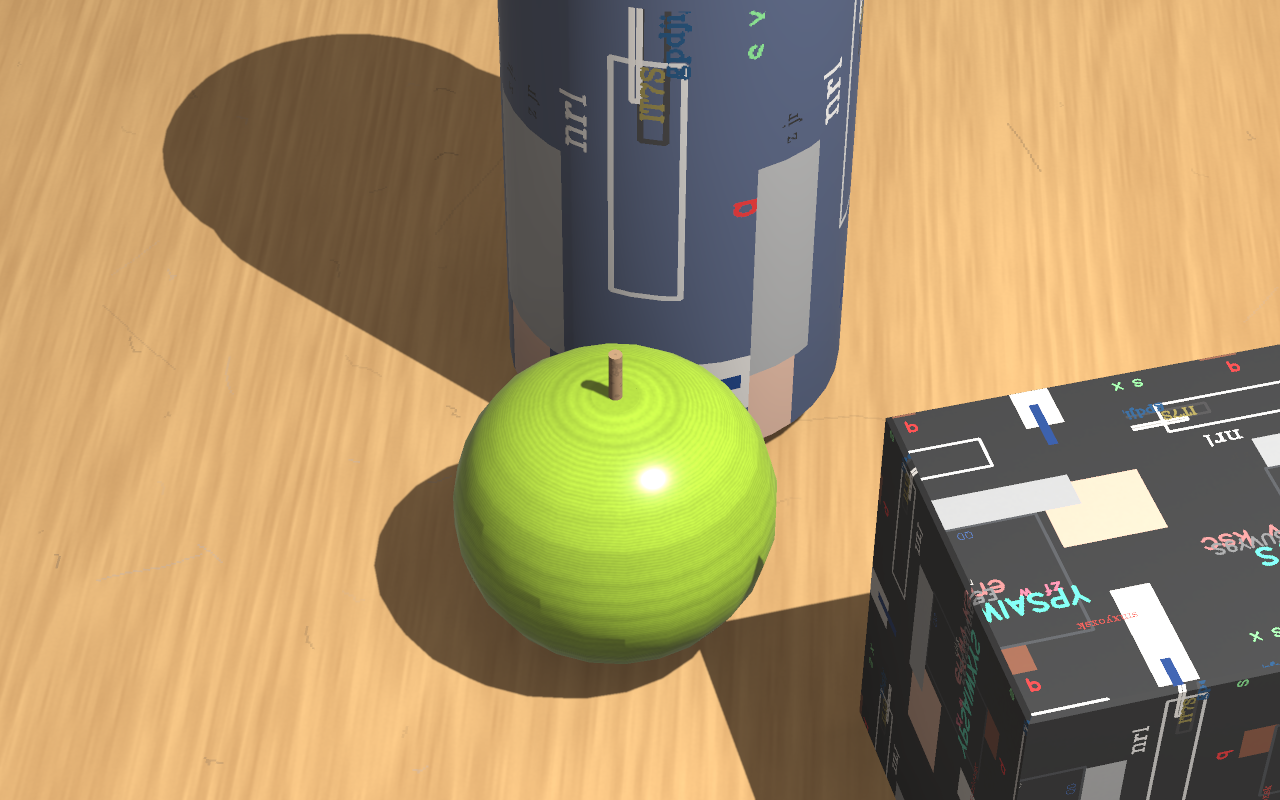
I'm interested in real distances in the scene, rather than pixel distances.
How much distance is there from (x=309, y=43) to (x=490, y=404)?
180 mm

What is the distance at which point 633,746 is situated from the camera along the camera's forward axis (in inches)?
20.92

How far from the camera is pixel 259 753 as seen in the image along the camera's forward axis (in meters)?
0.530

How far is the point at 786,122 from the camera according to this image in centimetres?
52.5

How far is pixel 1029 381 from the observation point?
1.972ft

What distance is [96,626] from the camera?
21.72 inches

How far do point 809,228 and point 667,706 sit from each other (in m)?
0.094

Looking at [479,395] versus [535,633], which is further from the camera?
[479,395]

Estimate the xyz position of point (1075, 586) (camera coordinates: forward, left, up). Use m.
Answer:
(0.456, -0.068, -0.029)

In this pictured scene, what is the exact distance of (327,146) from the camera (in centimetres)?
65.5

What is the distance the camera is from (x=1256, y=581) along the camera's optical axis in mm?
456

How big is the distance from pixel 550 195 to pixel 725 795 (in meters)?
0.116

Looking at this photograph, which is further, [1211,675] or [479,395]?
[479,395]

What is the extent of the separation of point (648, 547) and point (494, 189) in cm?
15.7

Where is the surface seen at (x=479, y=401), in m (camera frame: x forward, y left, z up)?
(0.596, 0.033, 0.000)

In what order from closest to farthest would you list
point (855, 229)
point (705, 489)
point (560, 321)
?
point (705, 489)
point (560, 321)
point (855, 229)

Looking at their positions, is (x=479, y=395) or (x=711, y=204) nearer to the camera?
(x=711, y=204)

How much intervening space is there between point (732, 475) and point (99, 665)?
0.126 meters

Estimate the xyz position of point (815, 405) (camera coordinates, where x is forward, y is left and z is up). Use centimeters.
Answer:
(59.6, -3.6, -0.1)

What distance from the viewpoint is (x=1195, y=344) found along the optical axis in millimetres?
609

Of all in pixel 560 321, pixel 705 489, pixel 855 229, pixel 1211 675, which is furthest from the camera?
pixel 855 229

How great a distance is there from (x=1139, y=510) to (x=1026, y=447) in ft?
0.072

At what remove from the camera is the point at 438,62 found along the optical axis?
67.7 centimetres
